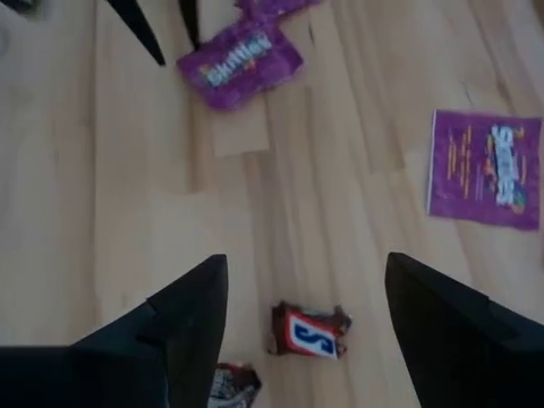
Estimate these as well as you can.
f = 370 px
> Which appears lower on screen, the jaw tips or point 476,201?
the jaw tips
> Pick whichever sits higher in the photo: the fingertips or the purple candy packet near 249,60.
the purple candy packet near 249,60
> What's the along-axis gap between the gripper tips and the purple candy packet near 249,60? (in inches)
8.6
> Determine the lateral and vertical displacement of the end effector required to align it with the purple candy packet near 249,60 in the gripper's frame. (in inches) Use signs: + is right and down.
-0.9, -2.4
